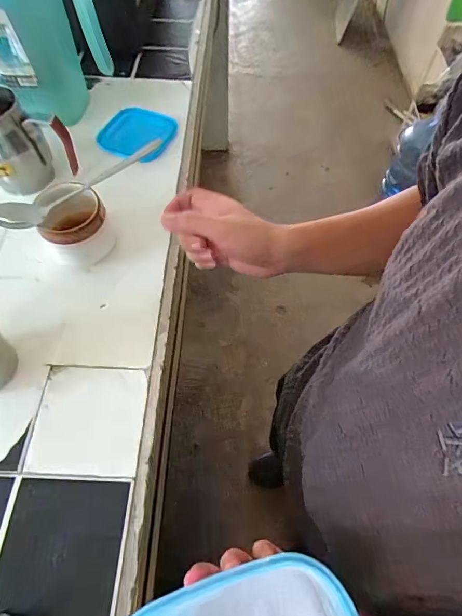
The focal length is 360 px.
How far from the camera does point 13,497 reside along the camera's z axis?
305mm

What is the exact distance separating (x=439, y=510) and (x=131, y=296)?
327 millimetres

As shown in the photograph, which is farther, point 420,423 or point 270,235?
point 270,235

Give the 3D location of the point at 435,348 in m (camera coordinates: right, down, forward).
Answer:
(0.112, 0.022, 0.196)

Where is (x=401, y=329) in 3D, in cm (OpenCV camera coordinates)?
(10.5, 1.3, 21.9)

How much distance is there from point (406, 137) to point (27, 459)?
1.85 metres

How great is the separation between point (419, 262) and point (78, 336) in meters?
0.32

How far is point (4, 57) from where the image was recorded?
0.44 m

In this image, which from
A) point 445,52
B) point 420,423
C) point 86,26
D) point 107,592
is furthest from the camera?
point 445,52

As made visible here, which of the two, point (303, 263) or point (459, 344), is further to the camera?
point (303, 263)

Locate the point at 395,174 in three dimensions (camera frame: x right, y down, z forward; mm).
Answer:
(775, -631, 1684)

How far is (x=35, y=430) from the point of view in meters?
0.33

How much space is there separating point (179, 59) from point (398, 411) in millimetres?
677

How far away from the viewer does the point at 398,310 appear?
22.8 cm

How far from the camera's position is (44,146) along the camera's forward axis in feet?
1.52

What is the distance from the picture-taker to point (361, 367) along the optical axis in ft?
0.85

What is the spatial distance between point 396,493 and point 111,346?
282 millimetres

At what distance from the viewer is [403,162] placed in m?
1.66

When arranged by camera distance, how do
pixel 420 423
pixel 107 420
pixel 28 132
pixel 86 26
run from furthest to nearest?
pixel 86 26 → pixel 28 132 → pixel 107 420 → pixel 420 423

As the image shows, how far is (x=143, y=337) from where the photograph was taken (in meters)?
0.38

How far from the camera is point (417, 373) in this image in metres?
0.21

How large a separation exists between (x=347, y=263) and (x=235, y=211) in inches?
5.20

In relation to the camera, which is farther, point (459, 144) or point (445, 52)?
point (445, 52)
